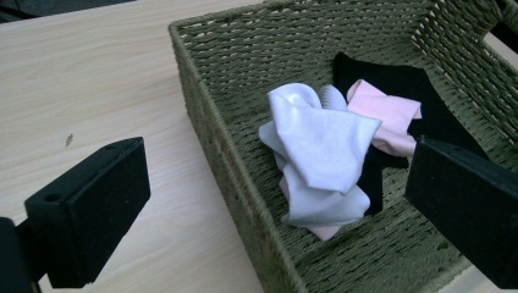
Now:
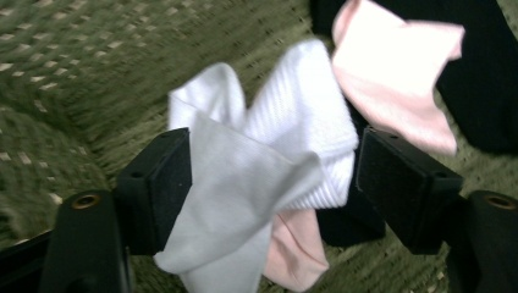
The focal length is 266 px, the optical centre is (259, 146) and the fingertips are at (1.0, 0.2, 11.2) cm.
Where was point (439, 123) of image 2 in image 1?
[409, 138]
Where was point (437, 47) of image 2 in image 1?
[406, 109]
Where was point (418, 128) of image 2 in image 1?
[397, 139]
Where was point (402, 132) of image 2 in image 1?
[388, 140]
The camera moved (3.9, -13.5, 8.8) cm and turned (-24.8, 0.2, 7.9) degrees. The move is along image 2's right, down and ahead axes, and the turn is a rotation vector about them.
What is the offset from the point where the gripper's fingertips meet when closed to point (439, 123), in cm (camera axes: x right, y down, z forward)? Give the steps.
Match in image 1: (409, 138)
Lens distortion: small
Corrected for the turn = (409, 138) rotated by (24.8, -0.2, -7.9) degrees = (417, -11)
Shift in y = -11 - 123 = -134 px
Pixels from centre = -11 - 146 = -157 px
Depth = (focal length * move down - pixels from centre * move ahead) / shift = (266 * (-13.5) - (-157) * 8.8) / (-134) = (-3591 - (-1381.6)) / (-134) = -2209.4 / (-134) = 16.5 cm
Right of the camera = (x - centre x) * depth / focal length = (439 - 259) * 16.5 / 266 = 11.2 cm
Down from the camera = (y - centre y) * depth / focal length = (123 - 146) * 16.5 / 266 = -1.4 cm
From the fingertips = (right, down, depth) - fingertips = (11.2, -1.4, 16.5) - (1.0, 0.2, 11.2) = (10.2, -1.6, 5.3) cm
If I closed now, would that point be between the fingertips? no
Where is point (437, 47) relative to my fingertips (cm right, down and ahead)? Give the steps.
Match in image 1: (406, 109)
Lens distortion: small
Corrected for the turn = (406, 109) rotated by (24.8, -0.2, -7.9) degrees = (417, -50)
Shift in y = -50 - 47 = -97 px
Pixels from centre = -50 - 146 = -196 px
Depth = (focal length * move down - pixels from centre * move ahead) / shift = (266 * (-13.5) - (-196) * 8.8) / (-97) = (-3591 - (-1724.8)) / (-97) = -1866.2 / (-97) = 19.2 cm
Right of the camera ~ 13.0 cm
Down from the camera ~ -7.3 cm
From the fingertips = (right, down, depth) - fingertips = (13.0, -7.3, 19.2) - (1.0, 0.2, 11.2) = (12.0, -7.5, 8.0) cm
If I closed now, would that point be between the fingertips? no
